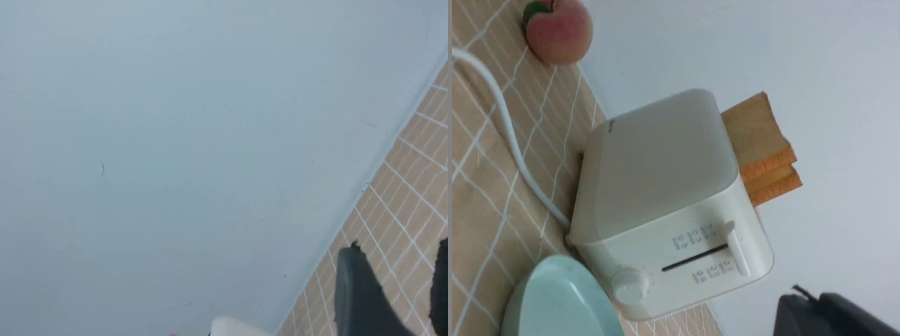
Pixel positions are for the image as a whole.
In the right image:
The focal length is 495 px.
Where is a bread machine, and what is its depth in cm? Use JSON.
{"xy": [665, 204], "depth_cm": 41.3}
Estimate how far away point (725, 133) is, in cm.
46.7
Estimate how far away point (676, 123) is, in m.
0.516
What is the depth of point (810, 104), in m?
0.772
